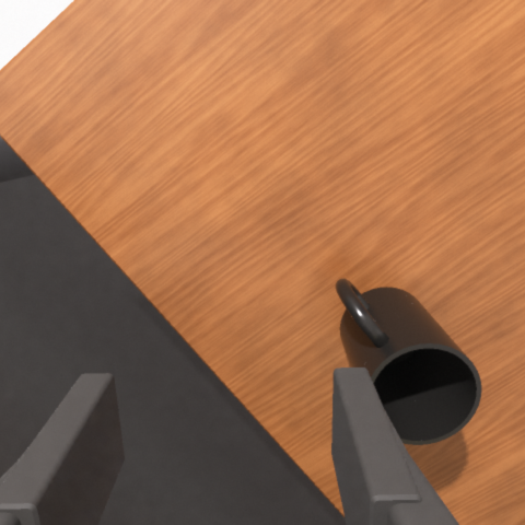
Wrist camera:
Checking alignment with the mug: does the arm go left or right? Right.
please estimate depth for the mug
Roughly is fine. 34cm.
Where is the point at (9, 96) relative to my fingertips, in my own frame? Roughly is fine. 16cm to the left, 8cm up, 24cm forward.
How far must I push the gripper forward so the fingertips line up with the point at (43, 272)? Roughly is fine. 36cm.
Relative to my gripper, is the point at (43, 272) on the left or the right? Left.
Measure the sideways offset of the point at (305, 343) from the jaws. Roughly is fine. 4cm to the right.
